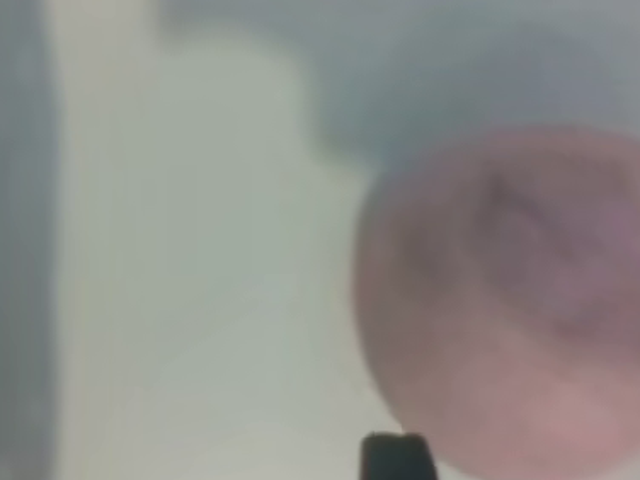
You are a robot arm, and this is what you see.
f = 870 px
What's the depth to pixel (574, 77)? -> Approximately 21.3 cm.
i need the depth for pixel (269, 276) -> Approximately 20.9 cm.
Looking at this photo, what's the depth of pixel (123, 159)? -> Approximately 20.8 cm.
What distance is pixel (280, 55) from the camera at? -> Approximately 20.8 cm.
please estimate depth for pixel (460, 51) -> Approximately 21.0 cm.
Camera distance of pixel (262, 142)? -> Approximately 20.8 cm.
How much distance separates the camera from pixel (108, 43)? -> Approximately 20.8 cm.
